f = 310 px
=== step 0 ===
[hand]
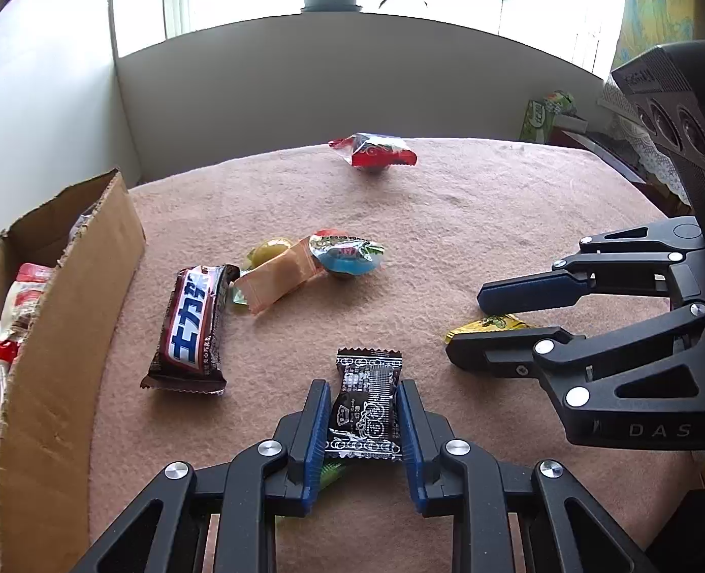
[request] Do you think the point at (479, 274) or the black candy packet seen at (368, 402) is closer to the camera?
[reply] For the point at (479, 274) versus the black candy packet seen at (368, 402), closer to the camera is the black candy packet seen at (368, 402).
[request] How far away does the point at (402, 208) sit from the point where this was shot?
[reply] In this image, the depth of the point at (402, 208) is roughly 22.3 cm.
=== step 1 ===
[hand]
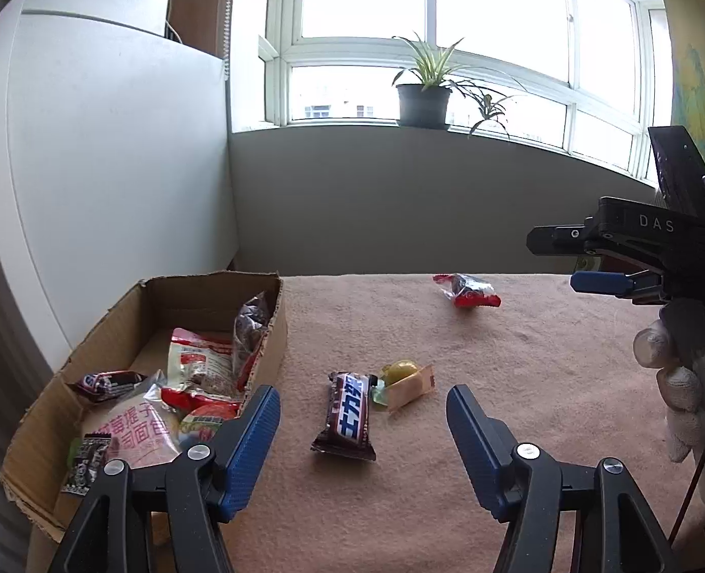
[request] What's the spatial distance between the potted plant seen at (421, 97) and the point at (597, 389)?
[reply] The potted plant seen at (421, 97) and the point at (597, 389) sit about 72.2 cm from each other.
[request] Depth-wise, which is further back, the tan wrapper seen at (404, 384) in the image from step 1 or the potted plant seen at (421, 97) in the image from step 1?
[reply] Of the tan wrapper seen at (404, 384) in the image from step 1 and the potted plant seen at (421, 97) in the image from step 1, the one sitting further away is the potted plant.
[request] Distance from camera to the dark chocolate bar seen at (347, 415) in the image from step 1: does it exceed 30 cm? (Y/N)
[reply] N
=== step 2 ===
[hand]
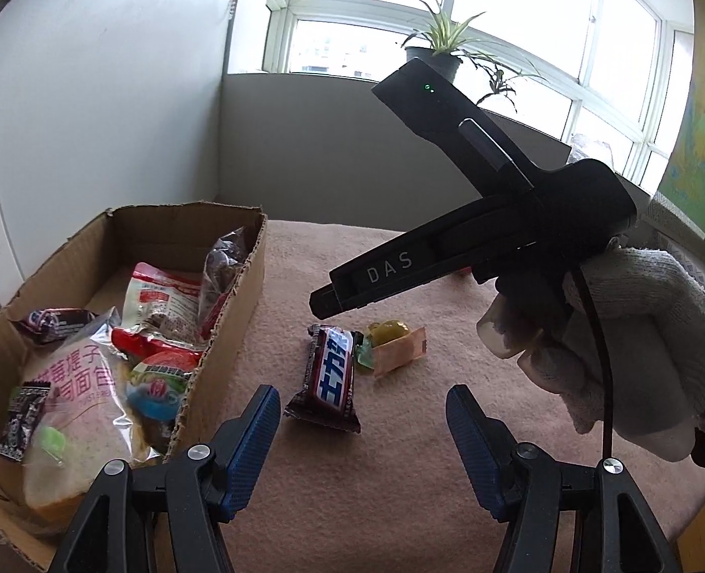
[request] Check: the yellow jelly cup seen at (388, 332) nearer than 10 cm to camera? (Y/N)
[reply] N
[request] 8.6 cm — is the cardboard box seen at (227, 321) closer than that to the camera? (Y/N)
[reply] N
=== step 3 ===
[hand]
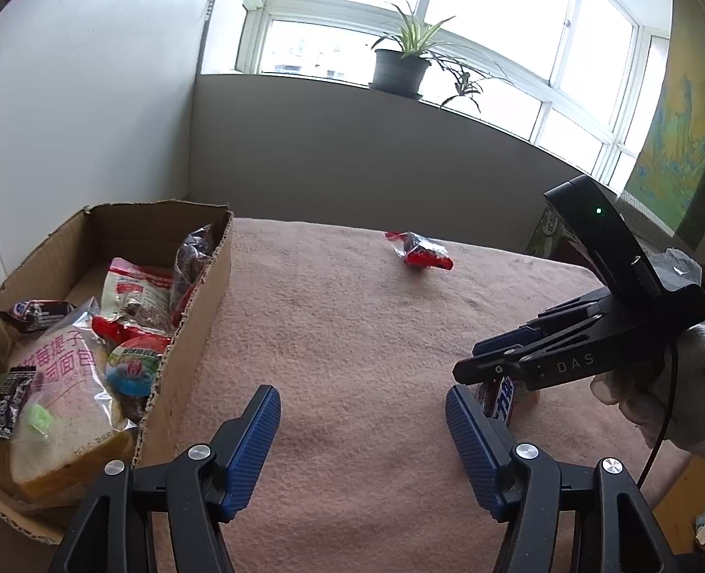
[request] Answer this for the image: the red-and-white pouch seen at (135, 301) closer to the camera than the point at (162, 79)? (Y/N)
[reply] Y
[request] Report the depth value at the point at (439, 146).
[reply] From the lens, the point at (439, 146) is about 75.2 cm away.
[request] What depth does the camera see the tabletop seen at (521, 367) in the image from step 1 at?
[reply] The camera is separated from the tabletop seen at (521, 367) in the image from step 1 by 25.4 cm.
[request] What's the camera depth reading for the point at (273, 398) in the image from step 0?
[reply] Looking through the camera, the point at (273, 398) in the image from step 0 is about 12.1 cm away.
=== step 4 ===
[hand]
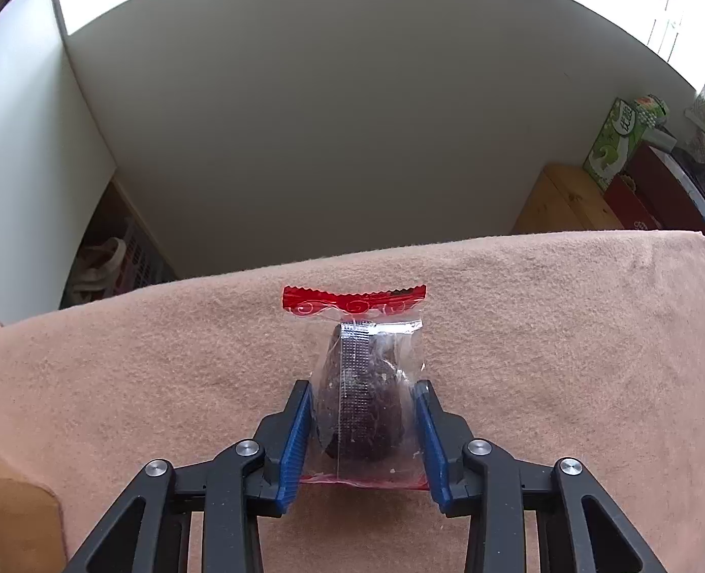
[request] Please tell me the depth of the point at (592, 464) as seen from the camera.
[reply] From the viewpoint of this photo, the point at (592, 464) is 9.6 cm away.
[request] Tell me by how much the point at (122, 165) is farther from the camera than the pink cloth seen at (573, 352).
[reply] The depth of the point at (122, 165) exceeds that of the pink cloth seen at (573, 352) by 33.0 cm.
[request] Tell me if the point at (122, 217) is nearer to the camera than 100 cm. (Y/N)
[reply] Y
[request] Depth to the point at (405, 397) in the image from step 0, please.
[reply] By my estimate, the point at (405, 397) in the image from step 0 is 10.3 cm from the camera.
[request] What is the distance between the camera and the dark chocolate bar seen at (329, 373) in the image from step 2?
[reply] Seen from the camera, the dark chocolate bar seen at (329, 373) in the image from step 2 lies at a depth of 17.1 cm.
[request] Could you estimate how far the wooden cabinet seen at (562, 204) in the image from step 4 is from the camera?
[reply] The wooden cabinet seen at (562, 204) in the image from step 4 lies at roughly 61.0 cm from the camera.
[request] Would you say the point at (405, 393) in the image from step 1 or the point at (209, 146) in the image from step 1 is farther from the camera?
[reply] Out of the point at (405, 393) in the image from step 1 and the point at (209, 146) in the image from step 1, the one further from the camera is the point at (209, 146) in the image from step 1.
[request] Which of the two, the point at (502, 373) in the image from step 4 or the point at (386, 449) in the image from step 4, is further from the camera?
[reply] Of the point at (502, 373) in the image from step 4 and the point at (386, 449) in the image from step 4, the more remote from the camera is the point at (502, 373) in the image from step 4.
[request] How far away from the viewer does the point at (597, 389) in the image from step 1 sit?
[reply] The distance from the camera to the point at (597, 389) in the image from step 1 comes out to 21.7 cm.
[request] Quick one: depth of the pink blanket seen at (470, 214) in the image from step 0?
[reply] The distance between the lens and the pink blanket seen at (470, 214) in the image from step 0 is 22.1 cm.
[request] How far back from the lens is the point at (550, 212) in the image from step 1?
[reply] The point at (550, 212) in the image from step 1 has a depth from the camera of 80.5 cm.
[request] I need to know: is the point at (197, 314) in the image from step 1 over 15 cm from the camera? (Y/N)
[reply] Y
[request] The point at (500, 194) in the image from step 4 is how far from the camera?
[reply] From where the picture was taken, the point at (500, 194) in the image from step 4 is about 70.1 cm away.
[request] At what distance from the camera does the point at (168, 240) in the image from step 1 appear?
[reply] The camera sees the point at (168, 240) in the image from step 1 at a depth of 43.8 cm.
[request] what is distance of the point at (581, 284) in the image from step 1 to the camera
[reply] The point at (581, 284) in the image from step 1 lies at roughly 21.4 cm from the camera.
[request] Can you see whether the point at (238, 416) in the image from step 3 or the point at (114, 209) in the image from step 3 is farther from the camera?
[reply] Of the pair the point at (238, 416) in the image from step 3 and the point at (114, 209) in the image from step 3, the one farther out is the point at (114, 209) in the image from step 3.
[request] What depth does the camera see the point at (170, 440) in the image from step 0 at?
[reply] The depth of the point at (170, 440) in the image from step 0 is 10.4 cm.
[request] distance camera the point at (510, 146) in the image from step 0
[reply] From where the picture was taken, the point at (510, 146) in the image from step 0 is about 34.1 cm away.
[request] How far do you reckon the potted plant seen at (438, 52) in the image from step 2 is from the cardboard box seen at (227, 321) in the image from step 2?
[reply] The vector from the potted plant seen at (438, 52) in the image from step 2 to the cardboard box seen at (227, 321) in the image from step 2 has a length of 74.0 cm.
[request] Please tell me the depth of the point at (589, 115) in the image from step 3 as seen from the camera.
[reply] The depth at the point at (589, 115) in the image from step 3 is 135.4 cm.
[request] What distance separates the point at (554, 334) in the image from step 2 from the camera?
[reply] Seen from the camera, the point at (554, 334) in the image from step 2 lies at a depth of 11.0 cm.
